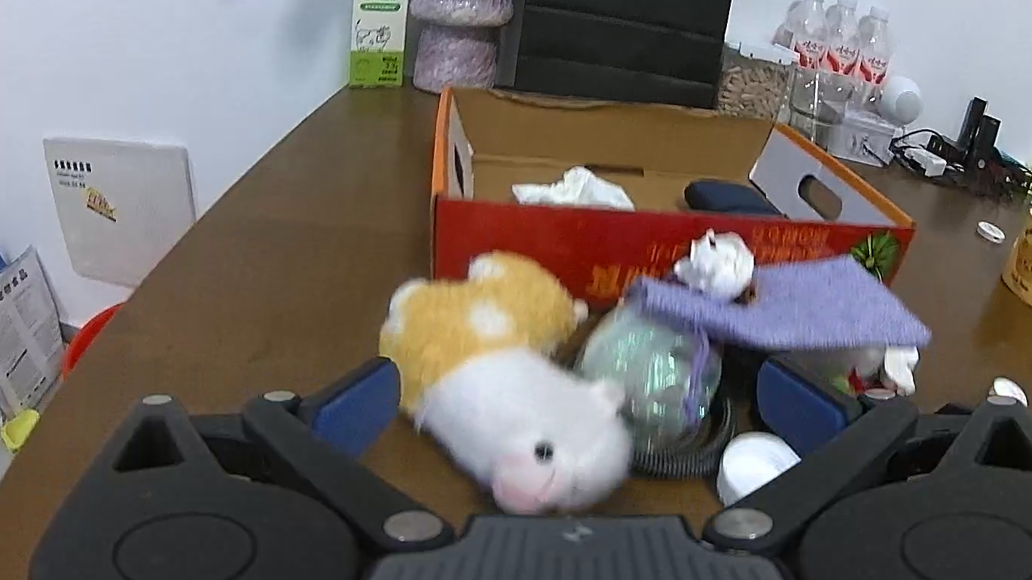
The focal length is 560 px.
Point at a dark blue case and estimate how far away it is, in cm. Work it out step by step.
Pixel: (728, 198)
Edges: (684, 193), (770, 201)
Apparent size = sqrt((770 - 684)**2 + (201 - 193)**2) = 86 px
Physical size ~ 7.4 cm
Distance = focal length * physical size / apparent size = 560 * 7.4 / 86 = 48.2 cm
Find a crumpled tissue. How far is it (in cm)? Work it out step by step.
Pixel: (717, 263)
Edges: (688, 251), (752, 278)
Apparent size = sqrt((752 - 688)**2 + (278 - 251)**2) = 69 px
Physical size ~ 3.5 cm
Distance = focal length * physical size / apparent size = 560 * 3.5 / 69 = 28.4 cm
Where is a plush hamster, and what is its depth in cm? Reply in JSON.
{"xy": [500, 365], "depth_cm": 20.9}
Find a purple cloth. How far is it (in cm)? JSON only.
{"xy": [782, 312], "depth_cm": 25.0}
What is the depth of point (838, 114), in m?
0.719
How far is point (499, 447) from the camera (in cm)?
18.7
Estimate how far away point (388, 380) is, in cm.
13.0
